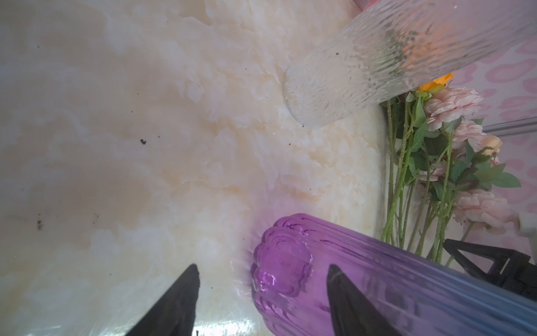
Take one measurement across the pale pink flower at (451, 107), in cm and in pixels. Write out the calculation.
Actual size ≈ 5.0 cm
Opposite edges: (443, 89), (457, 118)
Apparent size = √((457 - 443)² + (118 - 89)²) = 32 px
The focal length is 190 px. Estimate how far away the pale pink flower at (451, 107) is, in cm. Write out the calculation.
Distance = focal length · actual size / apparent size = 190 · 5.0 / 32 = 29.7 cm
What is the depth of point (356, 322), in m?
0.066
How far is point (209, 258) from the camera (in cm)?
16.8
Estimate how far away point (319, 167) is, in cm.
25.3
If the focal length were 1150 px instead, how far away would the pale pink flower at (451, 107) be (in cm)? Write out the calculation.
Distance = focal length · actual size / apparent size = 1150 · 5.0 / 32 = 179.7 cm
